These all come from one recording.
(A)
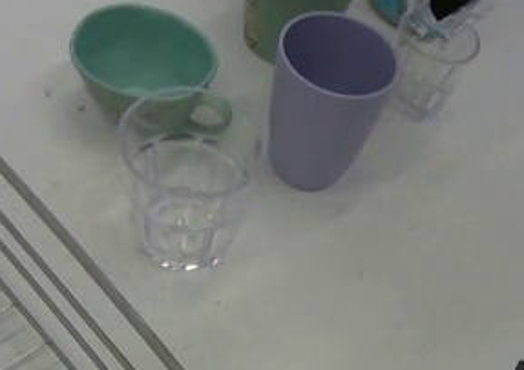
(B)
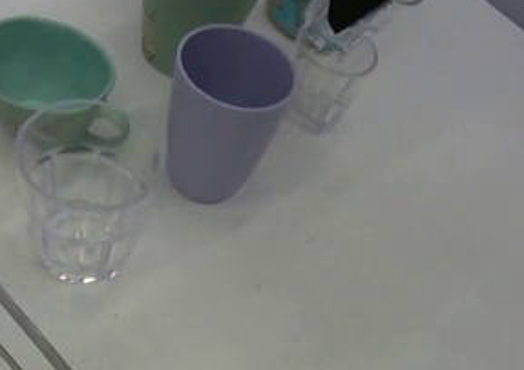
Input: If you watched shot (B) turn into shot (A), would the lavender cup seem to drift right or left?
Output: Right
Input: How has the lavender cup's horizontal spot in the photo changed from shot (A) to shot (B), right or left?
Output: Left
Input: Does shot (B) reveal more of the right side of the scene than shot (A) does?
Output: Yes
